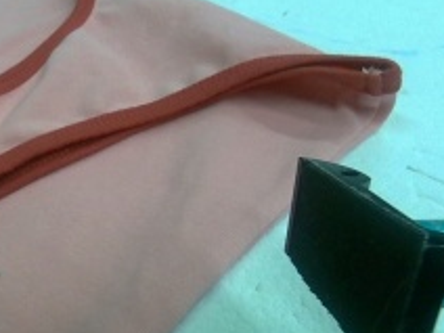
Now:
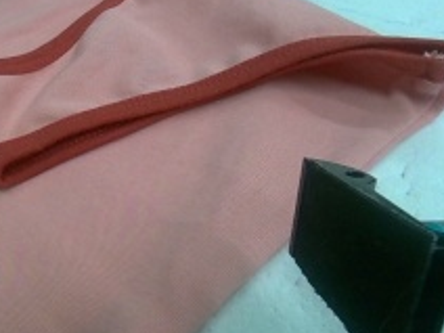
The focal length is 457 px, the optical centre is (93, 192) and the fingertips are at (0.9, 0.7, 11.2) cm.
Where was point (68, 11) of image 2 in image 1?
[33, 35]
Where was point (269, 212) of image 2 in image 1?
[229, 222]
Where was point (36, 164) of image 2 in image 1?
[6, 184]
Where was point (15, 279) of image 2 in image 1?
out of view
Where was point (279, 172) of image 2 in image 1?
[238, 184]
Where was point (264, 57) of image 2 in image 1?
[220, 76]
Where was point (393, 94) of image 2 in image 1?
[339, 108]
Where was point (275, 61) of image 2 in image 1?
[230, 79]
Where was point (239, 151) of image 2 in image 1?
[200, 165]
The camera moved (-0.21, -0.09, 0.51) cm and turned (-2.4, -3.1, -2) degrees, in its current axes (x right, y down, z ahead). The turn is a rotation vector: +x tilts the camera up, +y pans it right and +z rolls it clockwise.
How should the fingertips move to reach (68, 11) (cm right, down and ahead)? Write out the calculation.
Match in image 1: (33, 35)
Lens distortion: small
With the camera's turn undone = (33, 35) rotated by (2.4, 3.1, 2) degrees = (63, 13)
Parallax in x = 63 - 68 = -5 px, too small to triangulate
Depth by eye ≈ 23.4 cm
Right of the camera = (x - centre x) × depth / focal length = (68 - 93) × 23.4 / 457 = -1.3 cm
Down from the camera = (y - centre y) × depth / focal length = (11 - 192) × 23.4 / 457 = -9.3 cm
From the fingertips = (right, down, depth) - fingertips = (-1.3, -9.3, 23.4) - (0.9, 0.7, 11.2) = (-2.2, -10.0, 12.2) cm
Between the fingers? no
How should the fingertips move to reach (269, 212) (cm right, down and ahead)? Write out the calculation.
Match in image 1: (229, 222)
Lens distortion: small
With the camera's turn undone = (229, 222) rotated by (2.4, 3.1, 2) degrees = (255, 208)
Parallax in x = 255 - 269 = -14 px
Pixels from centre = 255 - 93 = 162 px
Depth = (focal length × move right - pixels from centre × move ahead) / parallax = (457 × (-0.21) - 162 × 0.51) / (-14) = (-95.97 - 82.62) / (-14) = -178.59 / (-14) = 12.8 cm
Right of the camera = (x - centre x) × depth / focal length = (269 - 93) × 12.8 / 457 = 4.9 cm
Down from the camera = (y - centre y) × depth / focal length = (212 - 192) × 12.8 / 457 = 0.6 cm
From the fingertips = (right, down, depth) - fingertips = (4.9, 0.6, 12.8) - (0.9, 0.7, 11.2) = (4.0, -0.1, 1.6) cm
Between the fingers? maybe
